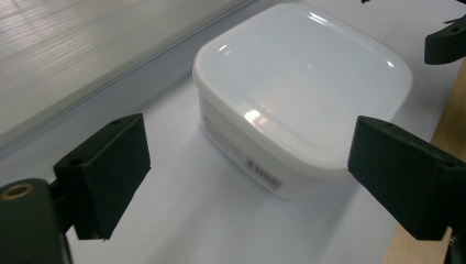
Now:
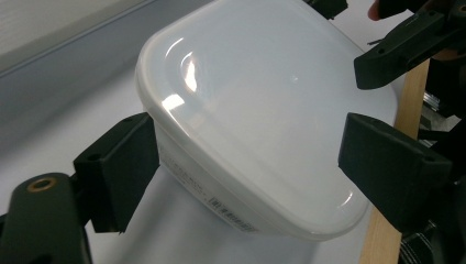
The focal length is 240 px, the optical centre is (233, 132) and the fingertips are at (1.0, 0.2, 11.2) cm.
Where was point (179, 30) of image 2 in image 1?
[225, 37]
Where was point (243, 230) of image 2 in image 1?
[273, 188]
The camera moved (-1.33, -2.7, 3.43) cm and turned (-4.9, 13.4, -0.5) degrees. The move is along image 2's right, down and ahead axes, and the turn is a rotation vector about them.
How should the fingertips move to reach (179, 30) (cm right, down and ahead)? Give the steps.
Same point in image 1: (225, 37)
Lens distortion: small
Without the rotation = (225, 37) rotated by (4.9, -13.4, 0.5) degrees = (167, 8)
Parallax in y = 8 - 30 = -22 px
Pixels from centre = 8 - 132 = -124 px
Depth = (focal length * move down - pixels from centre * move ahead) / parallax = (240 * (-2.7) - (-124) * 3.43) / (-22) = (-648 - (-425.32)) / (-22) = -222.68 / (-22) = 10.1 cm
Right of the camera = (x - centre x) * depth / focal length = (179 - 233) * 10.1 / 240 = -2.3 cm
Down from the camera = (y - centre y) * depth / focal length = (30 - 132) * 10.1 / 240 = -4.3 cm
Offset = (right, down, depth) - fingertips = (-2.3, -4.3, 10.1) - (1.0, 0.2, 11.2) = (-3.3, -4.5, -1.1) cm
If I closed now, would that point be between the fingertips? no
